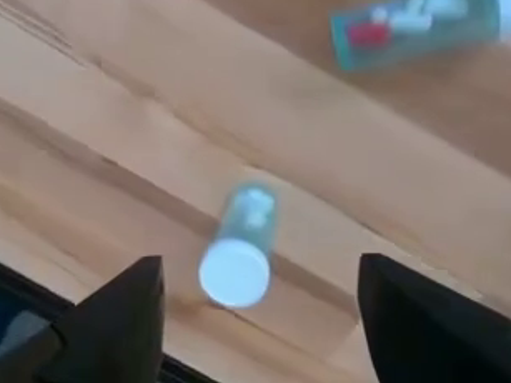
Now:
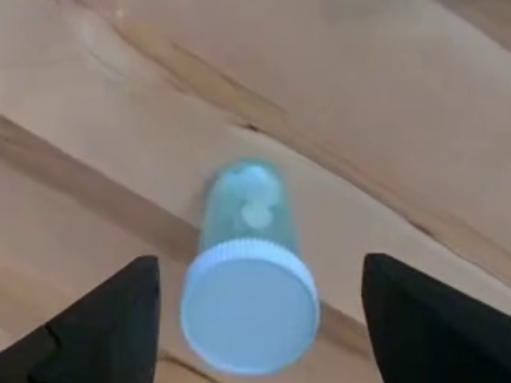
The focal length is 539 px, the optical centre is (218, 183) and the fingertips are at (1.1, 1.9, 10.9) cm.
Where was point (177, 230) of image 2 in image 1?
[211, 224]
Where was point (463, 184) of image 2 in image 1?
[391, 199]
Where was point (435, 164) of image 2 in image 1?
[372, 187]
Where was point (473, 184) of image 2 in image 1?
[398, 199]
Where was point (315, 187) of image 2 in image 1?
[297, 200]
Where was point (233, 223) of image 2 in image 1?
[241, 224]
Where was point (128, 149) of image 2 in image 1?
[182, 178]
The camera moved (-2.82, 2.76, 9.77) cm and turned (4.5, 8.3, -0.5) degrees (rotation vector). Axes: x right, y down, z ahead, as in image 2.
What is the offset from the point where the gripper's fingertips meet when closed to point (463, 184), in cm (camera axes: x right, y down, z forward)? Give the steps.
Same point in image 1: (391, 199)
Lens distortion: small
Corrected for the turn = (391, 199) rotated by (-4.5, -8.3, 0.5) degrees = (308, 241)
Disparity in x = 308 − 463 = -155 px
Pixels from centre = 308 − 218 = 90 px
Depth = (focal length × move right − pixels from centre × move ahead) / disparity = (539 × (-2.82) − 90 × 9.77) / (-155) = (-1519.98 − 879.3) / (-155) = -2399.28 / (-155) = 15.5 cm
Right of the camera = (x − centre x) × depth / focal length = (463 − 218) × 15.5 / 539 = 7.0 cm
Down from the camera = (y − centre y) × depth / focal length = (184 − 183) × 15.5 / 539 = 0.0 cm
From the fingertips = (right, down, depth) − fingertips = (7.0, 0.0, 15.5) − (1.1, 1.9, 10.9) = (5.9, -1.9, 4.6) cm
Would the fingertips close on that exact spot? no
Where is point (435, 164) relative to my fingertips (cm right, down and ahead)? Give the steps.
Same point in image 1: (372, 187)
Lens distortion: small
Corrected for the turn = (372, 187) rotated by (-4.5, -8.3, 0.5) degrees = (291, 230)
Disparity in x = 291 − 435 = -144 px
Pixels from centre = 291 − 218 = 73 px
Depth = (focal length × move right − pixels from centre × move ahead) / disparity = (539 × (-2.82) − 73 × 9.77) / (-144) = (-1519.98 − 713.21) / (-144) = -2233.19 / (-144) = 15.5 cm
Right of the camera = (x − centre x) × depth / focal length = (435 − 218) × 15.5 / 539 = 6.2 cm
Down from the camera = (y − centre y) × depth / focal length = (164 − 183) × 15.5 / 539 = -0.5 cm
From the fingertips = (right, down, depth) − fingertips = (6.2, -0.5, 15.5) − (1.1, 1.9, 10.9) = (5.1, -2.4, 4.6) cm
Would the fingertips close on that exact spot? no
